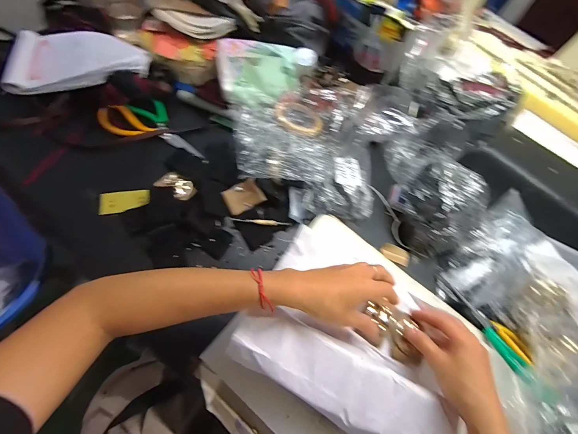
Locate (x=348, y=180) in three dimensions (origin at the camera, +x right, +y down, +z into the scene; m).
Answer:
(0.100, -0.062, 0.479)

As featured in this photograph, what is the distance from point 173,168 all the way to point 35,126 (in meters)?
0.232

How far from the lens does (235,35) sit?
1.855 feet

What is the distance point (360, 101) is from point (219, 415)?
1.631 feet

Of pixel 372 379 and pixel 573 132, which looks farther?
pixel 573 132

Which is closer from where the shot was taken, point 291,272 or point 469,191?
point 291,272

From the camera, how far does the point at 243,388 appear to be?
13.13 inches

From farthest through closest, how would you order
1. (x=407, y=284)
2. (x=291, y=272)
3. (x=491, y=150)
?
(x=491, y=150) → (x=407, y=284) → (x=291, y=272)

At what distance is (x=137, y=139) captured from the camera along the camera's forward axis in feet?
1.605

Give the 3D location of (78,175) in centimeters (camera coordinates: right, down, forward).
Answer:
(-32.3, -6.4, 43.3)

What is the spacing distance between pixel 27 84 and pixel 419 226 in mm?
689

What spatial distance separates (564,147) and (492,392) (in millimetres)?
592

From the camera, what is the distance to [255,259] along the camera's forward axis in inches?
17.45

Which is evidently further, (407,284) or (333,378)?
(407,284)

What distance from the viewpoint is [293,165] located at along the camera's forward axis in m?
0.478

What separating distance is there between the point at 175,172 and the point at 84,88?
21.7 cm

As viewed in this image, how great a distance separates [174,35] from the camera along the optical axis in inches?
22.08

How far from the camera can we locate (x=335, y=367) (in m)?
0.304

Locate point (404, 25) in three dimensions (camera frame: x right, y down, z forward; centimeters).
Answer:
(19.1, -31.6, 46.6)

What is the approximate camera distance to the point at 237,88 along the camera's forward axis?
50.7 cm

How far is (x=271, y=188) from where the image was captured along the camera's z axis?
474 millimetres

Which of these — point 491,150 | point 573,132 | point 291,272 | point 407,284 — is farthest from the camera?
point 573,132

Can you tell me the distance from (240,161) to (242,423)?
0.356 meters
